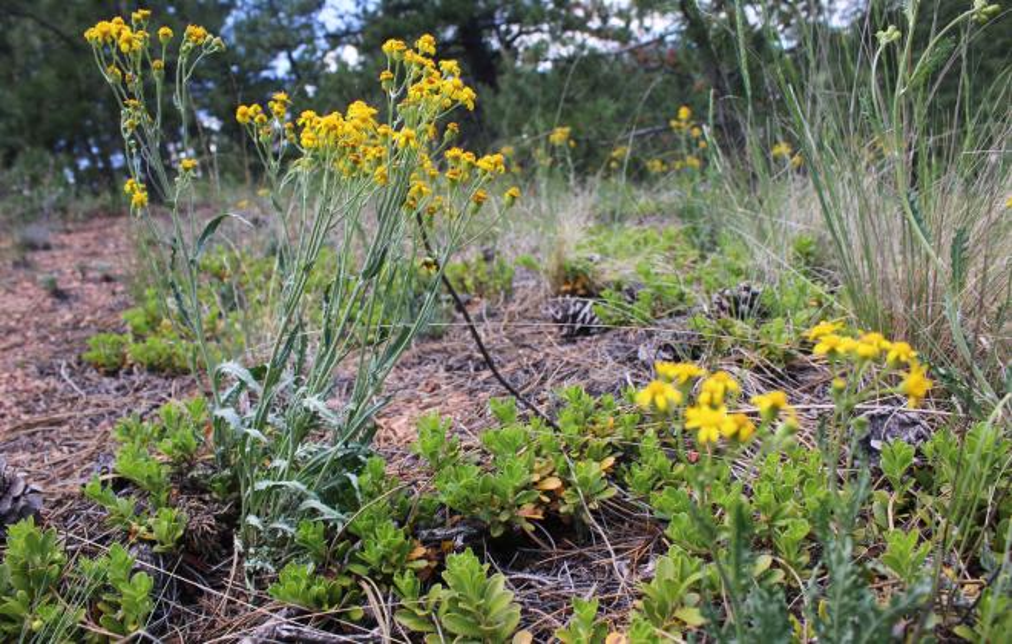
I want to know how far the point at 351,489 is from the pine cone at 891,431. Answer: Looks like 17.9 inches.
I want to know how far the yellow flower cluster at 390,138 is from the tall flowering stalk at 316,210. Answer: Looks like 4.1 inches.
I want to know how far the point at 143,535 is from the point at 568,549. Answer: Looks like 13.4 inches.
